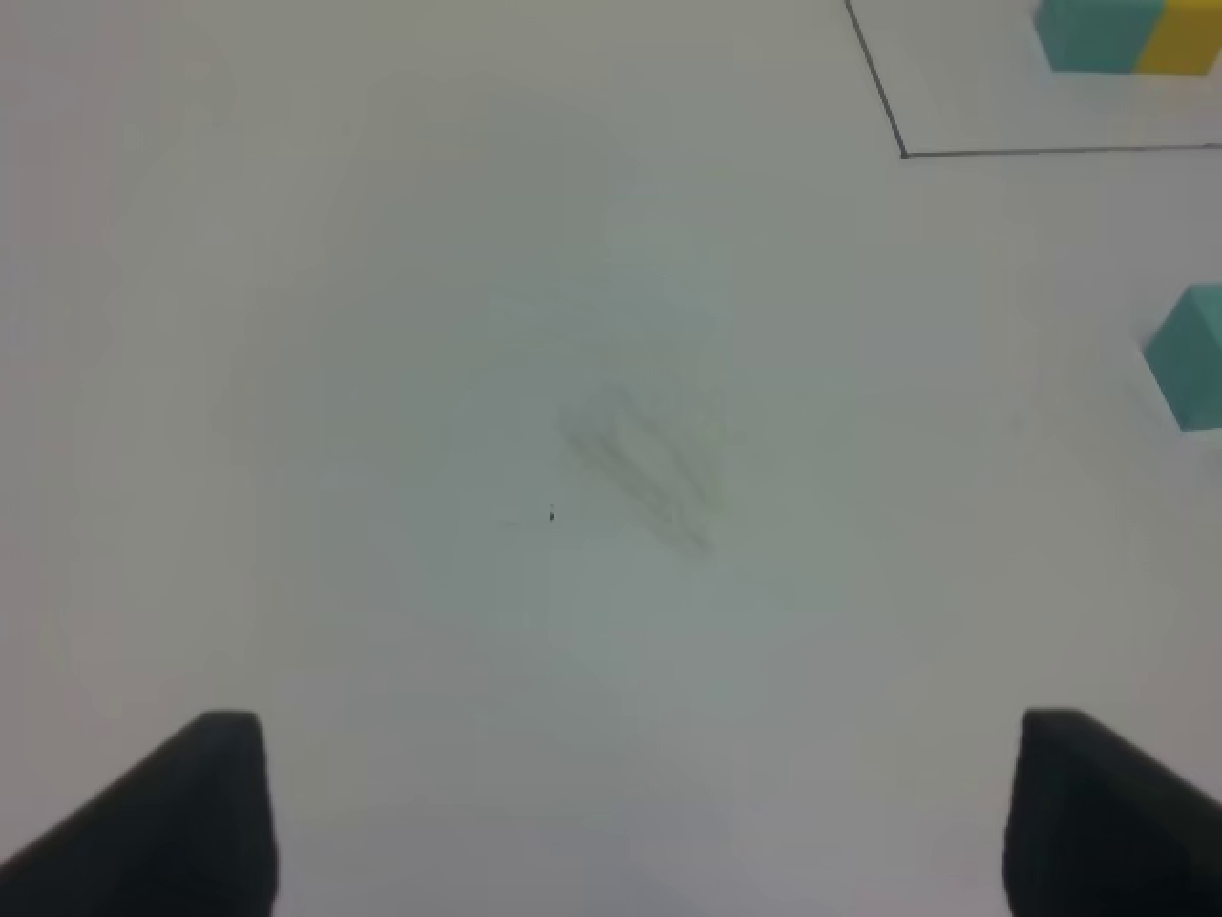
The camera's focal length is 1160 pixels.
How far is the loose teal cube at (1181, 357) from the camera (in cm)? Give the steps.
True size ~ 5.0 cm
Edge pixels: (1181, 295), (1181, 428)
Size in the image = 428 - 295 = 133 px
Distance from the camera = focal length * true size / size in the image = 1160 * 5.0 / 133 = 43.6 cm
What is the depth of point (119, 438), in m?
0.414
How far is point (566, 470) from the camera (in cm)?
41.5
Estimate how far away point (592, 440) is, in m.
0.423
